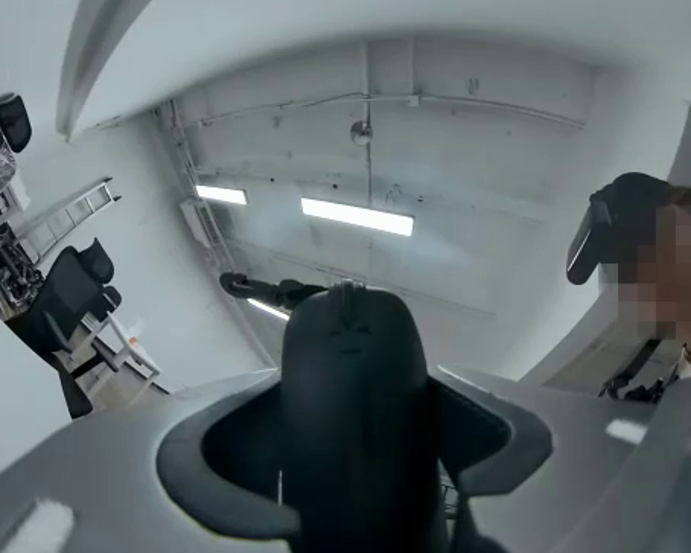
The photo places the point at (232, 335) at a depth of 585 centimeters.
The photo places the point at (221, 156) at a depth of 297 centimeters.
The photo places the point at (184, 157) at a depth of 320 centimeters.
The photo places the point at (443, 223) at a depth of 210 centimeters.
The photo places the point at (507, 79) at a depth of 99 centimeters.
